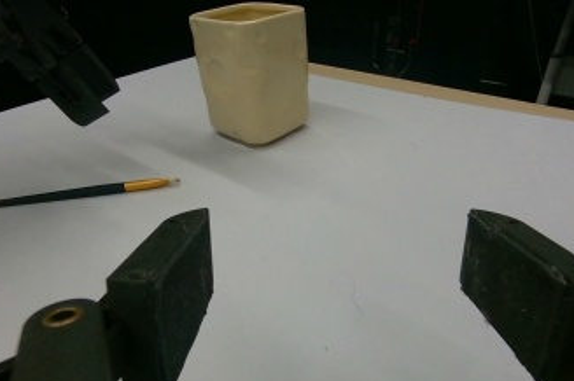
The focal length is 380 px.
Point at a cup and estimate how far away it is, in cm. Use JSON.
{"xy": [252, 70], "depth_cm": 30.6}
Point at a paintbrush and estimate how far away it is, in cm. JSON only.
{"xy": [77, 191], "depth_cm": 29.8}
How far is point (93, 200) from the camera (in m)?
0.295
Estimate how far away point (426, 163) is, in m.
0.315
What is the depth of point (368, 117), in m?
0.396
